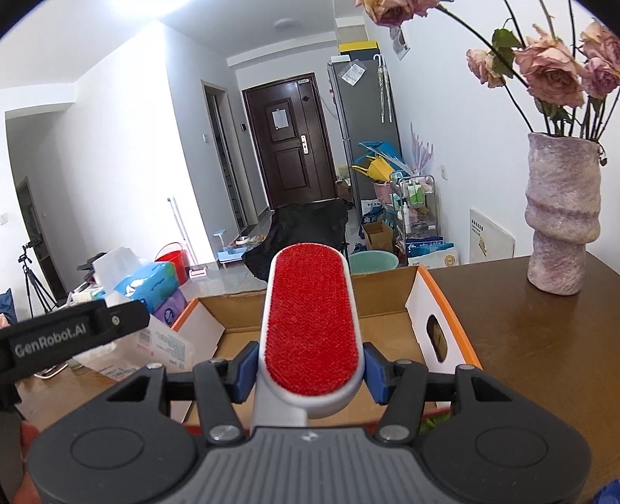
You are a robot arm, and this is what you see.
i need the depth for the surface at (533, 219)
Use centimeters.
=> 32.9
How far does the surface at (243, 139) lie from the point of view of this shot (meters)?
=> 3.903
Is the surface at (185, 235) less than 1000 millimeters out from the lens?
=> no
